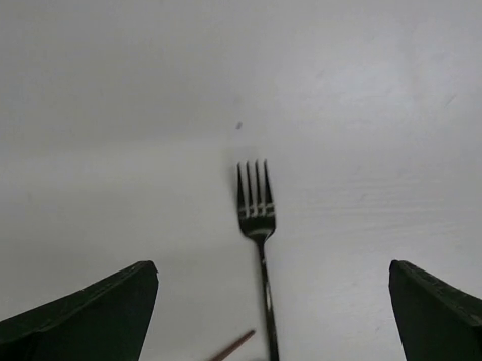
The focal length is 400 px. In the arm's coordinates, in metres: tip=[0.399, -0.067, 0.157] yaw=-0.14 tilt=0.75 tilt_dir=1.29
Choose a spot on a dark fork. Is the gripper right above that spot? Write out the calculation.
Dark fork: pixel (258, 209)
Where the gripper would land: (252, 221)
Offset right in the picture: about 0.004 m
Offset up in the picture: about 0.008 m
Picture right, in the arm's axes = (cos(yaw), sin(yaw)) = (cos(-0.14), sin(-0.14)) = (0.990, -0.140)
Picture up, in the arm's axes = (-sin(yaw), cos(yaw)) = (0.140, 0.990)
Move = offset right * picture right + offset up * picture up = 0.004 * (0.990, -0.140) + 0.008 * (0.140, 0.990) = (0.005, 0.007) m
New position = tip + move = (0.399, -0.067) + (0.005, 0.007) = (0.404, -0.060) m
Distance to move = sqrt(0.005^2 + 0.007^2) = 0.009 m
Lined up (within 0.02 m)? 0.009 < 0.02, so yes
